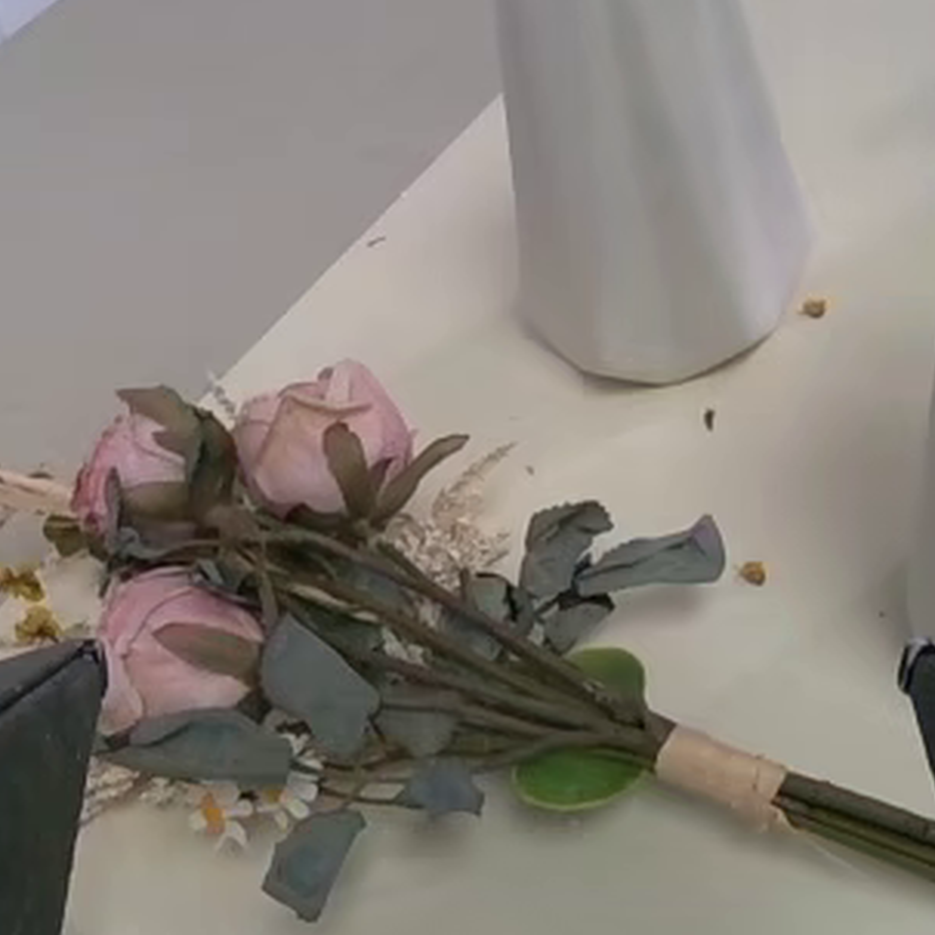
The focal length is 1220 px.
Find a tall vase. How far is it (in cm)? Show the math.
Pixel: (664, 232)
Edge pixels: (507, 119), (766, 99)
Apparent size = sqrt((766 - 507)^2 + (119 - 99)^2) = 260 px
True size: about 6.7 cm
Distance from the camera = focal length * true size / apparent size = 1220 * 6.7 / 260 = 31.4 cm
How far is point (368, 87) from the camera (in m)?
0.528
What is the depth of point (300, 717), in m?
0.255
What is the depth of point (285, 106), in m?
0.542
